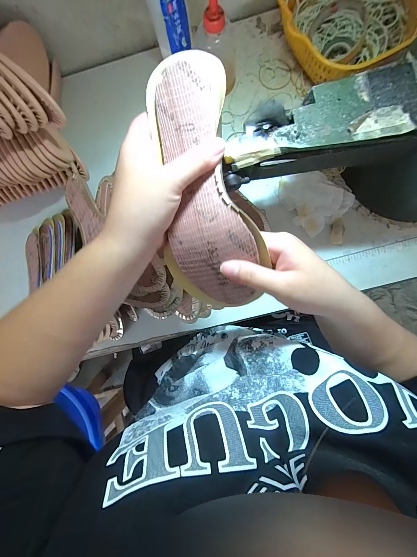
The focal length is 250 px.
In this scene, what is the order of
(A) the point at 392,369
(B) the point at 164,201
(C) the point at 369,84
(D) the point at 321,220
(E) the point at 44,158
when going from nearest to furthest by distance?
(B) the point at 164,201 < (C) the point at 369,84 < (A) the point at 392,369 < (E) the point at 44,158 < (D) the point at 321,220

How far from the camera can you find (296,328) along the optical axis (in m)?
0.454

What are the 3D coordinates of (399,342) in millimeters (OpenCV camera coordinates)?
(214, 72, 283)

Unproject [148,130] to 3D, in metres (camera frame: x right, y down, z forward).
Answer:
(-0.054, -0.131, 0.224)

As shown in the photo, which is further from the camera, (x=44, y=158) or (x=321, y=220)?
(x=321, y=220)

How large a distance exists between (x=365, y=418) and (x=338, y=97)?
29.5cm

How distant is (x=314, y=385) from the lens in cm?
22.3

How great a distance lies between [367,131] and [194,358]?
32.0 cm

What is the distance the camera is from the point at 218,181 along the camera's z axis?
22.1 cm

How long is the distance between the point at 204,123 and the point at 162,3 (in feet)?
0.871

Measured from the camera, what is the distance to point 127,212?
8.04 inches

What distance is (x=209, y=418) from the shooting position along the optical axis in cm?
20.9

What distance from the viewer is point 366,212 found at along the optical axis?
16.86 inches

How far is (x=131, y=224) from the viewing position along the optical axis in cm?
20.5

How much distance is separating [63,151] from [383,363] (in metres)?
0.494

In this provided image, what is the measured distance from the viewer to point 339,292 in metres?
0.229

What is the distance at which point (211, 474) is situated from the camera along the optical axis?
6.90 inches

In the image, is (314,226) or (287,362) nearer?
(287,362)

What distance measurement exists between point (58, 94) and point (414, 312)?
1414mm

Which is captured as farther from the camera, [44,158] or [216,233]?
[44,158]

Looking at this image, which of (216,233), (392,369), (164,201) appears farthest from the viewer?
(392,369)

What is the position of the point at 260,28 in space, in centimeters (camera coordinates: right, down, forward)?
(9.2, -44.0, 44.4)
